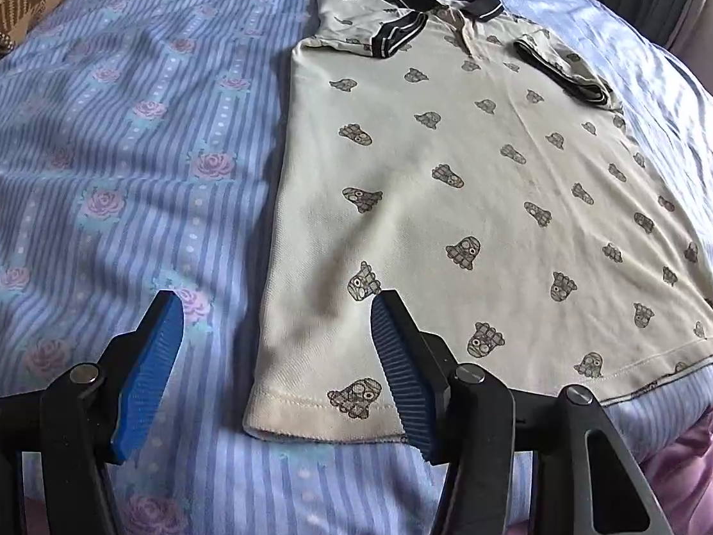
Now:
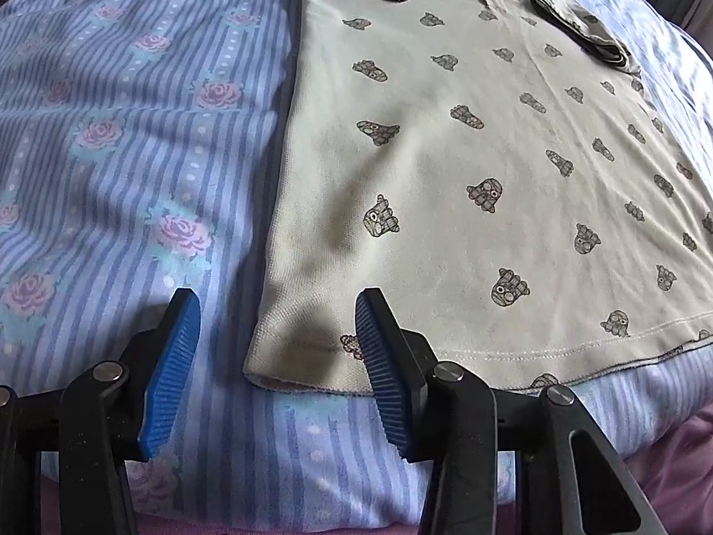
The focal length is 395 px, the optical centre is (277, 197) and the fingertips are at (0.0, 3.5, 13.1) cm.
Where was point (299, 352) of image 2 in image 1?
[291, 408]
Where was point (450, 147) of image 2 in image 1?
[431, 209]
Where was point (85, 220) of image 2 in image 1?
[94, 287]
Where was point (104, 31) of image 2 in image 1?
[103, 94]
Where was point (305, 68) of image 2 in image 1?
[293, 137]
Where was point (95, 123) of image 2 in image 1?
[98, 193]
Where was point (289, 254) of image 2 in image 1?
[281, 321]
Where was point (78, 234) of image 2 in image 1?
[89, 301]
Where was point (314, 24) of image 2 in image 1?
[302, 89]
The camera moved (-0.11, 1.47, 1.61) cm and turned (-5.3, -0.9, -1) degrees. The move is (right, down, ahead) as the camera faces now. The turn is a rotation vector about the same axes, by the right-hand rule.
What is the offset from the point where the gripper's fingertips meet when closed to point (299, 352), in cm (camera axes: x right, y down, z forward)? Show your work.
In image 1: (291, 408)
Lens distortion: too large to triangulate
Depth by eye ~ 11.7 cm
Right of the camera ~ 0.7 cm
Down from the camera ~ 4.9 cm
Offset = (right, down, depth) - fingertips = (0.7, 4.9, 11.7) - (0.0, 3.5, 13.1) = (0.7, 1.4, -1.4) cm
Is that point where the fingertips would close? yes
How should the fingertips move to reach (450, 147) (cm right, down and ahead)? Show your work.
In image 1: (431, 209)
Lens distortion: too large to triangulate
Depth by eye ~ 19.0 cm
Right of the camera ~ 9.0 cm
Down from the camera ~ -2.6 cm
Offset = (right, down, depth) - fingertips = (9.0, -2.6, 19.0) - (0.0, 3.5, 13.1) = (9.0, -6.1, 5.9) cm
Is that point where the fingertips would close? no
